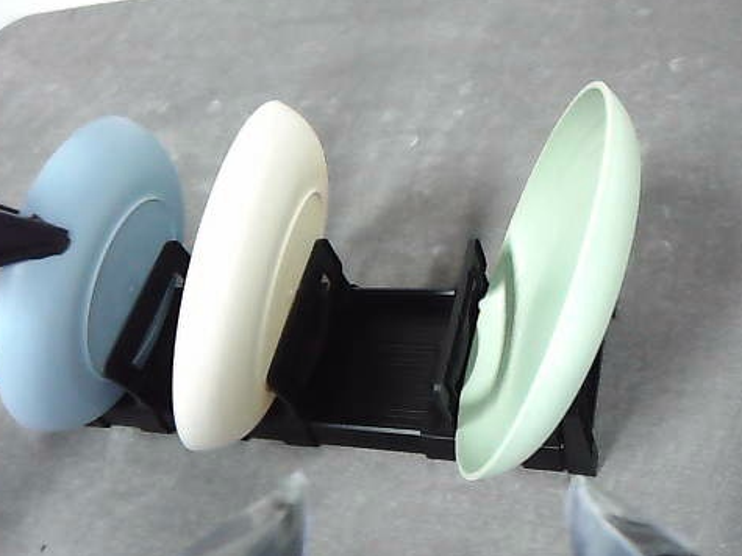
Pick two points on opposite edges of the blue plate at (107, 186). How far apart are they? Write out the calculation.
True span ≈ 18.3 cm
Edge pixels: (24, 426), (138, 126)
Span in pixels = √((138 - 24)² + (426 - 126)²) = 321 px
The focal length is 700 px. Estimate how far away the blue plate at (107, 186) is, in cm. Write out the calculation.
Depth = focal length · true span / span in pixels = 700 · 18.3 / 321 = 39.9 cm
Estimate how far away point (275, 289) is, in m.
0.352
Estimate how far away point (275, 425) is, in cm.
44.4
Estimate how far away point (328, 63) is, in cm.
66.5
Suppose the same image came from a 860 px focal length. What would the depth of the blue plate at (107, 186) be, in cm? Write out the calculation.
Depth = focal length · true span / span in pixels = 860 · 18.3 / 321 = 49.0 cm
